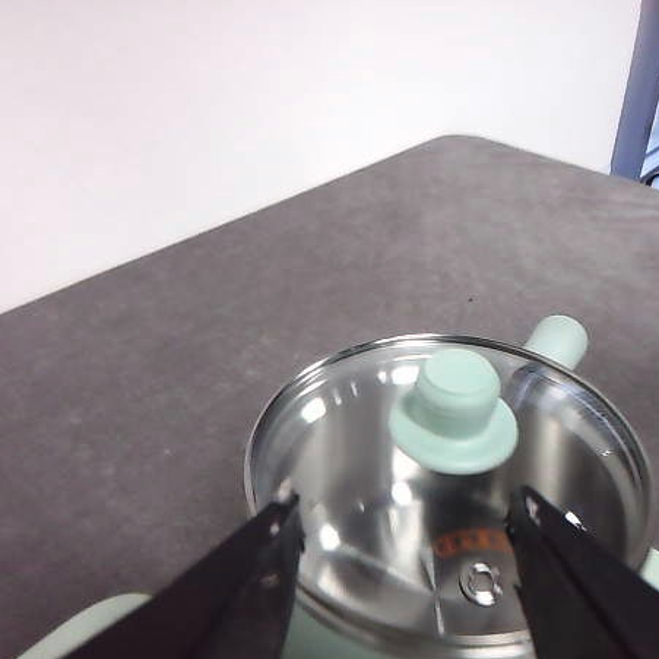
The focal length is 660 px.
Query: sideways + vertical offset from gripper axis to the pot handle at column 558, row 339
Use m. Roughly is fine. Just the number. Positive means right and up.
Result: [0.08, -0.05]
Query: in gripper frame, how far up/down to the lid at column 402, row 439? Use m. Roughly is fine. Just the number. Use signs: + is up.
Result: -0.05
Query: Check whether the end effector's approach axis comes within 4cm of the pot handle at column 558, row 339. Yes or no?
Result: No.
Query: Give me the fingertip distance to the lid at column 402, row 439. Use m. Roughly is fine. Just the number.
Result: 0.13
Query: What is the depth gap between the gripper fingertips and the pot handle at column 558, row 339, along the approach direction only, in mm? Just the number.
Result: 244
